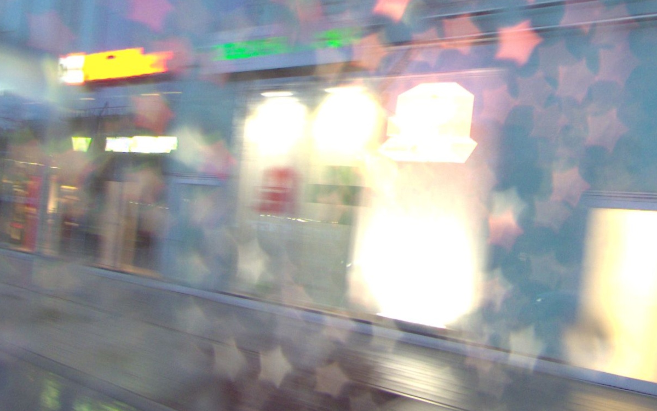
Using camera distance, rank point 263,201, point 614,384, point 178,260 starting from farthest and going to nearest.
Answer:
point 178,260 → point 263,201 → point 614,384

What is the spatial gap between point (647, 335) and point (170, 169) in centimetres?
926

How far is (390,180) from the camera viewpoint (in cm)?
901

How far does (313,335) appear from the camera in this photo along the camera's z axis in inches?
327

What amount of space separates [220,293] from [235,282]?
0.36 metres

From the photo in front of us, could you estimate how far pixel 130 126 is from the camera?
42.0 feet

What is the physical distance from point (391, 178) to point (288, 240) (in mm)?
2173

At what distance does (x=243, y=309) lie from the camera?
10012 mm

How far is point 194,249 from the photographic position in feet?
36.7

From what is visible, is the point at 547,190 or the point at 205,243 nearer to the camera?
the point at 547,190

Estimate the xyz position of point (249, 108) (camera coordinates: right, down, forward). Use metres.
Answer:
(-0.85, -1.00, 6.00)

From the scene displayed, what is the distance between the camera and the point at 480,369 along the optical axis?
7.32 metres

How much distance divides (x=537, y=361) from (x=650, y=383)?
135 cm

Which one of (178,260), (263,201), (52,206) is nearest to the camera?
(52,206)

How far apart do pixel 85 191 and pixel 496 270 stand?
10268 mm

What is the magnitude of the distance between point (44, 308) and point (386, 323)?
504 centimetres

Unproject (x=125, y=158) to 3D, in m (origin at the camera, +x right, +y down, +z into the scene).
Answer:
(-4.63, -1.01, 12.64)

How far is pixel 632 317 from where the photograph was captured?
21.8 feet

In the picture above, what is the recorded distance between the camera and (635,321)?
6.63 m

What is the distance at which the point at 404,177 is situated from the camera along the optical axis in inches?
350

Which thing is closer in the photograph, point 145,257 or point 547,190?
point 547,190

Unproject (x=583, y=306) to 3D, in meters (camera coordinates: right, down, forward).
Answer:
(3.36, 1.27, 6.95)

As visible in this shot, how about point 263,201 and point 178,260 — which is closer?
point 263,201
